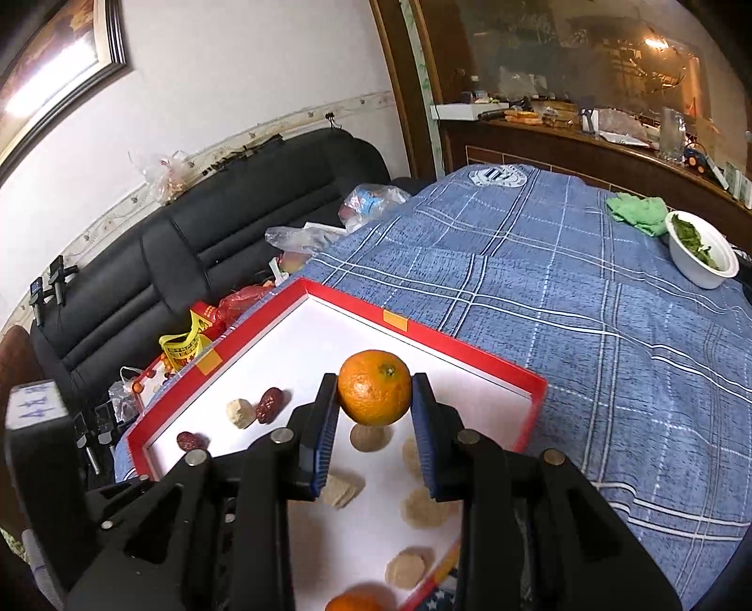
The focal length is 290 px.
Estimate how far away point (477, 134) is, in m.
0.799
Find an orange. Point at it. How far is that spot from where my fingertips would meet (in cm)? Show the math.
Where the fingertips would meet: pixel (375, 389), depth ≈ 12.9 cm
Orange: pixel (375, 393), depth ≈ 10.3 cm
Ahead = object depth − fingertip depth = 10.3 − 12.9 = -2.6 cm
Right of the fingertips ≈ 0.0 cm
Down from the fingertips ≈ -0.6 cm
Total distance = √(ahead² + right² + down²) = √((-2.6)² + 0.0² + (-0.6)²) = 2.7 cm
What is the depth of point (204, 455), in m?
0.063
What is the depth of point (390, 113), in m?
1.233
